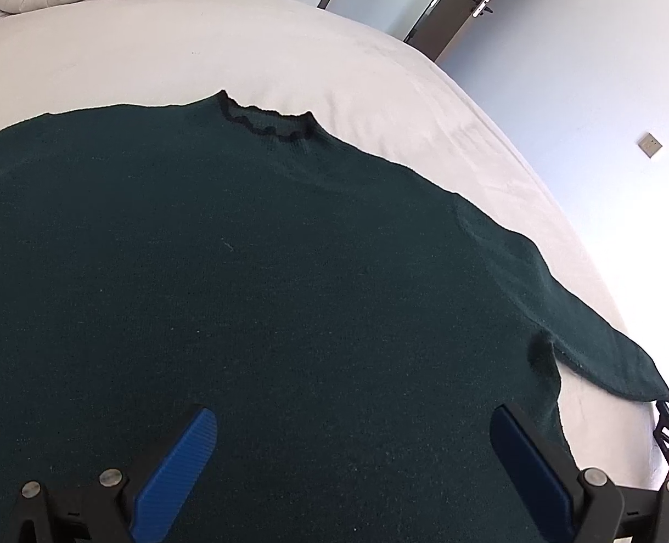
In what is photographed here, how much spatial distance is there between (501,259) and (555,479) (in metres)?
0.270

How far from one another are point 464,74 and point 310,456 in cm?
224.4

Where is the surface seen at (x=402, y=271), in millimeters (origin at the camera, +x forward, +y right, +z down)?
(229, 47, 0)

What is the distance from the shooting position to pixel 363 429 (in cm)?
14.9

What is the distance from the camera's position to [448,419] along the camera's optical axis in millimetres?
170

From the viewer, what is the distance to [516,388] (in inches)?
8.09

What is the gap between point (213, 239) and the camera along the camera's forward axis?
182 millimetres

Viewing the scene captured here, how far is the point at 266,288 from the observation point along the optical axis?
17.8 centimetres

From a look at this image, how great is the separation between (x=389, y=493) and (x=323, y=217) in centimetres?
17.5

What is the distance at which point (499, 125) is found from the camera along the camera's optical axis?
1.551 m

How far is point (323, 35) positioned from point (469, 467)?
0.852 meters

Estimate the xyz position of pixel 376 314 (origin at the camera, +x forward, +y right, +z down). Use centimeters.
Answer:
(19.7, 2.5, 2.5)

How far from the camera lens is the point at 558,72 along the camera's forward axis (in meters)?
1.195

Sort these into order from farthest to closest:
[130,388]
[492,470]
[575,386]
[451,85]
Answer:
1. [451,85]
2. [575,386]
3. [492,470]
4. [130,388]

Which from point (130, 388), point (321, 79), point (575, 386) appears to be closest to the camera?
point (130, 388)

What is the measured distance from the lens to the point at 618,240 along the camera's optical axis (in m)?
0.978

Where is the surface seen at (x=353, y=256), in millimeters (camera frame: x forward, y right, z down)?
(218, 12, -9)

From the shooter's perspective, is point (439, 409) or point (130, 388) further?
point (439, 409)

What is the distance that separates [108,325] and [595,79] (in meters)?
1.834

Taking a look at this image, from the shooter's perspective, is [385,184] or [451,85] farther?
[451,85]

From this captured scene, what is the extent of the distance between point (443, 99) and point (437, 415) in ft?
2.333

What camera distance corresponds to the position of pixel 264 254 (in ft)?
0.626

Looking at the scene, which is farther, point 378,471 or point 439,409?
point 439,409
